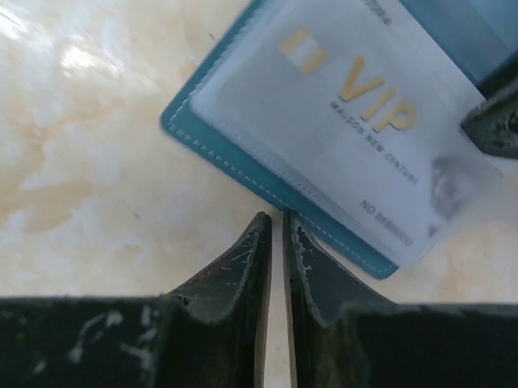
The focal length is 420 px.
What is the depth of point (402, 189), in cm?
13.0
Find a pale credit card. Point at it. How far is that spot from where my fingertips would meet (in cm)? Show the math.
Where the fingertips would meet: pixel (277, 219), depth: about 14.9 cm
Pale credit card: pixel (337, 94), depth: about 11.9 cm
Forward = object depth - fingertip depth = 11.9 - 14.9 = -3.0 cm
Right of the fingertips: about 1.8 cm
Down from the fingertips: about -4.0 cm
Total distance = sqrt(forward^2 + right^2 + down^2) = sqrt((-3.0)^2 + 1.8^2 + (-4.0)^2) = 5.3 cm
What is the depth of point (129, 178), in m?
0.14
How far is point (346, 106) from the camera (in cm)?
12.0
